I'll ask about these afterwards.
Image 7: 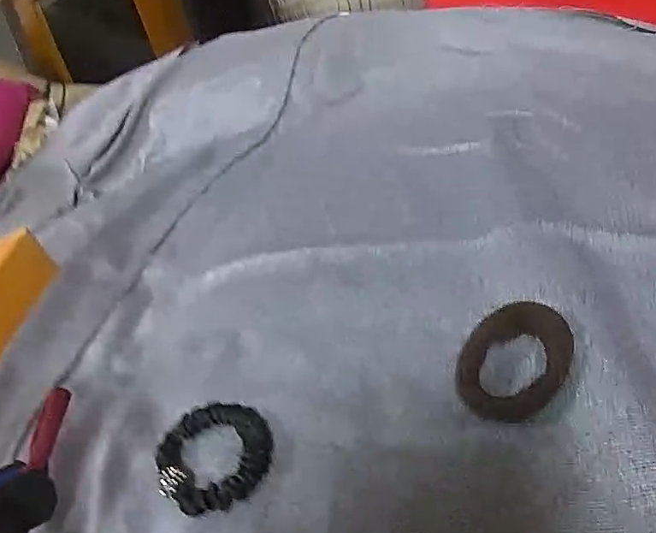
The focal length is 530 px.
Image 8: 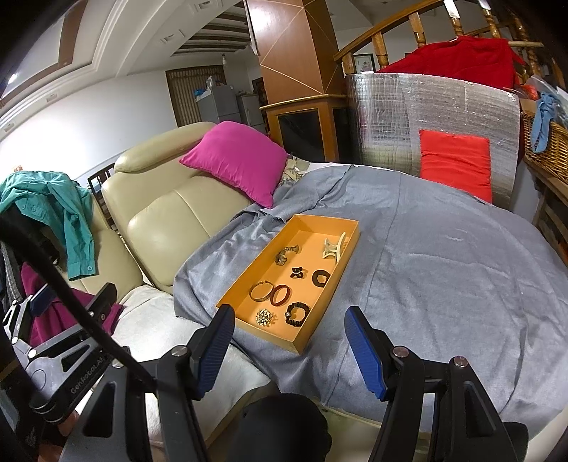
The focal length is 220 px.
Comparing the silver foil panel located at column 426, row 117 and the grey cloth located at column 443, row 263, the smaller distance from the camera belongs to the grey cloth.
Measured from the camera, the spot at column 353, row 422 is 46.3cm away.
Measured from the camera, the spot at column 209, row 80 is 320.4cm away.
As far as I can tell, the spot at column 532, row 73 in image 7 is 45.2cm from the camera.
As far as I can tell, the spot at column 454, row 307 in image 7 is 22.2cm from the camera.
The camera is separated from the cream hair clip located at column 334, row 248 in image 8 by 54.6cm.
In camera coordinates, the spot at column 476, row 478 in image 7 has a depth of 15.6cm.
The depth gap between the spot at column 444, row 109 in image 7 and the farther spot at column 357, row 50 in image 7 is 17.3cm.
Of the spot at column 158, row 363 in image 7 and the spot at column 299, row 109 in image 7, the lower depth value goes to the spot at column 158, row 363 in image 7.
